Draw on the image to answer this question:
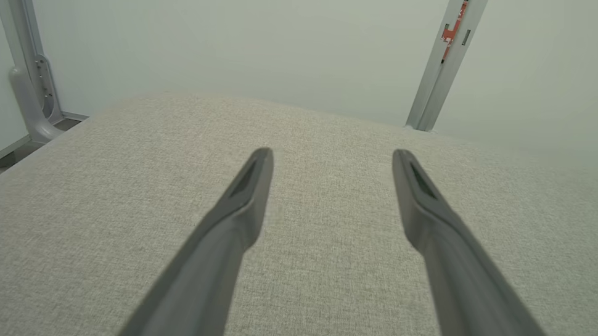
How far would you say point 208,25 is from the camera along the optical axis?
0.696m

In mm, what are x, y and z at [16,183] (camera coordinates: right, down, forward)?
(-248, 14, 276)

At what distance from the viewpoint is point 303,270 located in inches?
9.00

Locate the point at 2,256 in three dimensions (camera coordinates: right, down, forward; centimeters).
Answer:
(-20.0, 6.0, 21.4)

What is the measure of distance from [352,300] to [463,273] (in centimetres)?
16.7

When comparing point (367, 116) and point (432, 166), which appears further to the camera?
point (367, 116)

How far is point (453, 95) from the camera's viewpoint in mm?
709

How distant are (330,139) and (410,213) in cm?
30.5

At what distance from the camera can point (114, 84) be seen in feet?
2.676

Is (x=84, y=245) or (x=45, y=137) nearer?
(x=84, y=245)

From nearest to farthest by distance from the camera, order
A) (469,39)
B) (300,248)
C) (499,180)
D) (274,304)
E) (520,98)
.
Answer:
(274,304), (300,248), (499,180), (469,39), (520,98)

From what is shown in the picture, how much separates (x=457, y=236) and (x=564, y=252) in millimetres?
300

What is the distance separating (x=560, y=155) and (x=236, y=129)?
869mm

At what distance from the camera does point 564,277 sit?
0.247m

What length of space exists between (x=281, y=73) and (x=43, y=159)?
527 millimetres

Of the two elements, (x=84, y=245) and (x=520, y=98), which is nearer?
(x=84, y=245)

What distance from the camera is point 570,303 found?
228mm

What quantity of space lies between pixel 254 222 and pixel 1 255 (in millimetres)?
232

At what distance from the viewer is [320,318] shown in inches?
7.99

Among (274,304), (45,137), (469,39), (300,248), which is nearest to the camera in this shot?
(274,304)

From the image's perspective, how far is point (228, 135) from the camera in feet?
1.189

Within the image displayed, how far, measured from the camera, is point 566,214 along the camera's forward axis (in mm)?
318

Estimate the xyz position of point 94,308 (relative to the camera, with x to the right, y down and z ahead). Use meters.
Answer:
(-0.124, 0.085, 0.195)
